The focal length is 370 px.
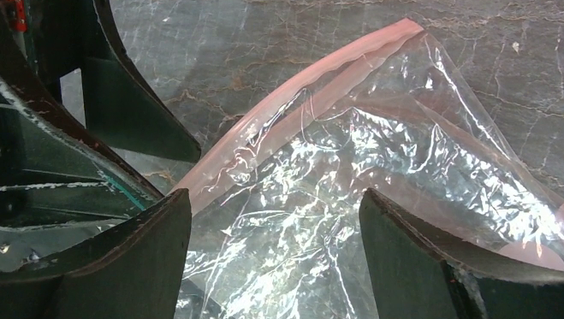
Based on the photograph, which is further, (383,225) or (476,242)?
(476,242)

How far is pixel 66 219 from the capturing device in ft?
0.590

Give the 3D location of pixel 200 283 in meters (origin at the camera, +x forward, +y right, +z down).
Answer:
(0.243, -0.053, 0.081)

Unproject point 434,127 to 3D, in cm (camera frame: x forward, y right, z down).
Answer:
(20.6, 8.5, -1.8)

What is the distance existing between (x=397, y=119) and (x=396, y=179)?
35mm

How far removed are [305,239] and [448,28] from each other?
0.515 feet

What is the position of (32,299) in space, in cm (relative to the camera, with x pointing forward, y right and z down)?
(5.3, -3.6, 2.0)

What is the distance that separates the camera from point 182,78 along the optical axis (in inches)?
11.73

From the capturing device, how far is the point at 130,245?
3.47 inches

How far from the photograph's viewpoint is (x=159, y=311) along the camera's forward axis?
0.356 feet

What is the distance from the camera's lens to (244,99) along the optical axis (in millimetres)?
270

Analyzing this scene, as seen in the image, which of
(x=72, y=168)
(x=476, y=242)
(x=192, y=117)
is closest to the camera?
(x=72, y=168)

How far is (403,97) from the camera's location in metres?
0.222

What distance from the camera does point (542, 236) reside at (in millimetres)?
179

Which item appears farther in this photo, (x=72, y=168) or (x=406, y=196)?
(x=406, y=196)

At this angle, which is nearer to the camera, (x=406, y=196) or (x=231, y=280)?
(x=406, y=196)

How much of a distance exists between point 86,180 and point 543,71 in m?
0.244

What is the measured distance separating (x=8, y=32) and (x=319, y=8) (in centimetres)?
19.2

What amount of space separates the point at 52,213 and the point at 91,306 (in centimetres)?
13.4

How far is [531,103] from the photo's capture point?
0.200m

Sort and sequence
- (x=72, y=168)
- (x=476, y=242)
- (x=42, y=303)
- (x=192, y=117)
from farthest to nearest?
(x=192, y=117)
(x=476, y=242)
(x=72, y=168)
(x=42, y=303)

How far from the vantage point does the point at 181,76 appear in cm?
29.9

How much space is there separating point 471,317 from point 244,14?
10.81 inches
